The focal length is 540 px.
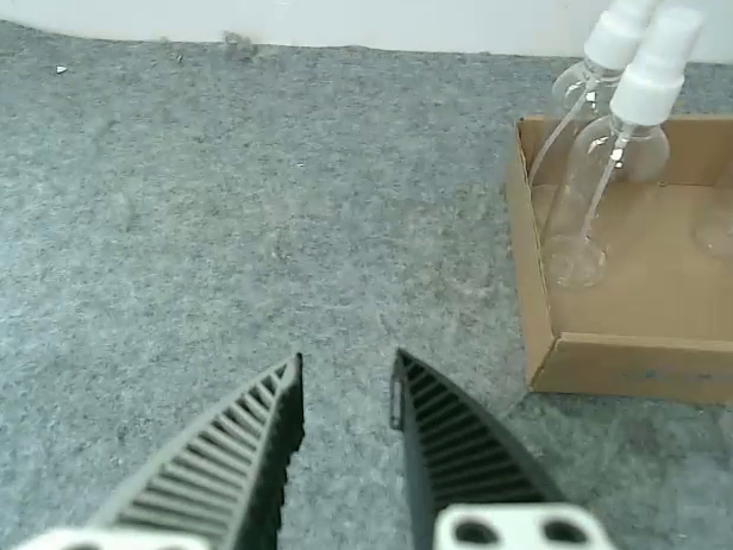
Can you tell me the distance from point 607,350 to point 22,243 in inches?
13.86

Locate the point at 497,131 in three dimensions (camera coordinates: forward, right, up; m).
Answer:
(0.435, 0.105, 0.114)

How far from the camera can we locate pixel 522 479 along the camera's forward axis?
8.1cm

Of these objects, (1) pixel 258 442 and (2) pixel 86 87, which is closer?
(1) pixel 258 442

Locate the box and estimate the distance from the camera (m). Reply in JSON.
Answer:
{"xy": [622, 367], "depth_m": 0.252}

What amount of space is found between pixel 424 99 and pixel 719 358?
1.010 feet

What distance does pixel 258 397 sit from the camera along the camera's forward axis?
113 millimetres

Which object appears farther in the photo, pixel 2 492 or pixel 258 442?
pixel 2 492

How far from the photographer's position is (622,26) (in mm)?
252

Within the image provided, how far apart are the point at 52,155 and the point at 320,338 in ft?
0.876

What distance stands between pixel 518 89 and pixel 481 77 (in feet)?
0.112

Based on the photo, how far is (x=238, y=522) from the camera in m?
0.077

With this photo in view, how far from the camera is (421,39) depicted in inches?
20.36

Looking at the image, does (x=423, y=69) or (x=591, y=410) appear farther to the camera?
(x=423, y=69)

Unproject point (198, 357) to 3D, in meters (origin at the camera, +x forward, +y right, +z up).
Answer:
(0.302, -0.095, -0.047)

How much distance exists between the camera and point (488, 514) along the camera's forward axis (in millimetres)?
73

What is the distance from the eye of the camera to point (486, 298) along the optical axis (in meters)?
0.326

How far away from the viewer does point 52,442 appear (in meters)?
0.270
